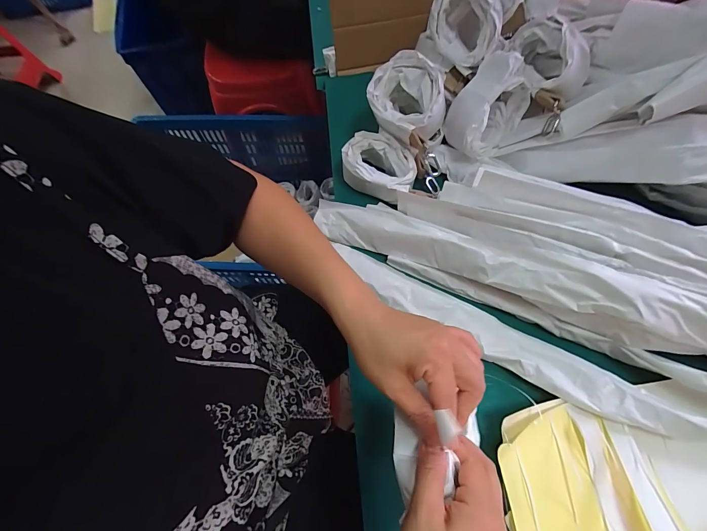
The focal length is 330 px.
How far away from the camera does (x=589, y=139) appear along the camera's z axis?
0.401 metres

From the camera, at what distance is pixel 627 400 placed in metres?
0.333

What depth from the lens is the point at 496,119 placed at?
0.459m

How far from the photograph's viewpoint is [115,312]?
0.317m

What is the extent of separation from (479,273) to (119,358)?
1.273ft

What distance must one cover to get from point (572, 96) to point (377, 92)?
0.821 feet

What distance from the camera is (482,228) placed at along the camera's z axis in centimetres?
38.9

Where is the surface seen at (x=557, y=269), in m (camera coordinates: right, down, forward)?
(0.218, 0.004, 0.350)

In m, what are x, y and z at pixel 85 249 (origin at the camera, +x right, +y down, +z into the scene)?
(-0.246, -0.015, 0.300)

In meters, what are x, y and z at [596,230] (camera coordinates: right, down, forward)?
(0.261, -0.037, 0.351)

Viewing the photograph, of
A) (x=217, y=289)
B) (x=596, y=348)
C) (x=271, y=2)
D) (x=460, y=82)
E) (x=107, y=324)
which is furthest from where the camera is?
(x=271, y=2)

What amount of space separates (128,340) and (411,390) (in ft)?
0.899

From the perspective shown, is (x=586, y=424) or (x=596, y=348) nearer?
(x=586, y=424)

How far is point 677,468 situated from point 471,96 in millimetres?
480

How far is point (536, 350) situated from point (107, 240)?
16.37 inches

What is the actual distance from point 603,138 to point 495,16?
197mm

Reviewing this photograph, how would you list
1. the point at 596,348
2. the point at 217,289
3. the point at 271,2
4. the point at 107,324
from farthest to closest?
the point at 271,2 → the point at 596,348 → the point at 107,324 → the point at 217,289

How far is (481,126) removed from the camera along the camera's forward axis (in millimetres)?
419

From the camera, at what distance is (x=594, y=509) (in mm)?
326

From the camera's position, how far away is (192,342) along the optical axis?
9.09 inches

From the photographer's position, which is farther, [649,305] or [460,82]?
[460,82]

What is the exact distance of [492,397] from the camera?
1.240ft
